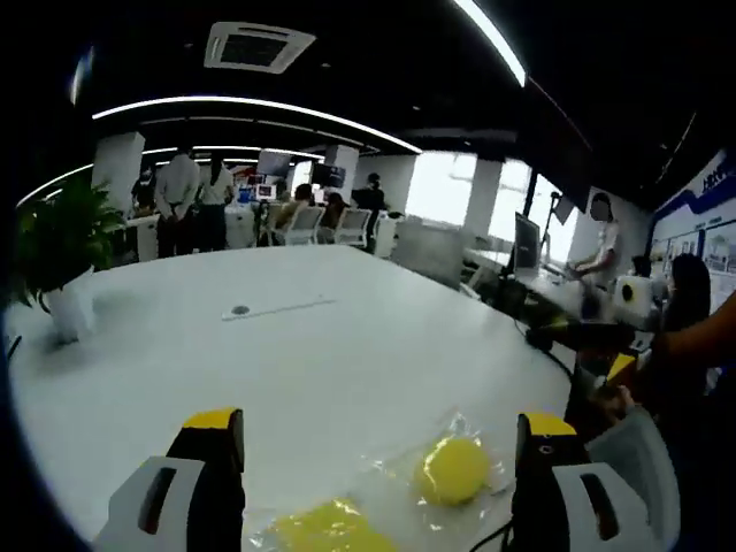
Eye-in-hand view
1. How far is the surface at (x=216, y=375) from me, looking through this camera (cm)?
28.6 centimetres.
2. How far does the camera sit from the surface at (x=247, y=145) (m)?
4.729 metres.
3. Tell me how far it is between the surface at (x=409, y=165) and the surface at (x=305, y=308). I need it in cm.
595.3 centimetres.
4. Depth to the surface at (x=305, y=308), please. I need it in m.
0.535 metres.
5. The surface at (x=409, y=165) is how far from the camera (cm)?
534.8 centimetres.
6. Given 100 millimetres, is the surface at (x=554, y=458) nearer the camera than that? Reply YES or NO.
YES.
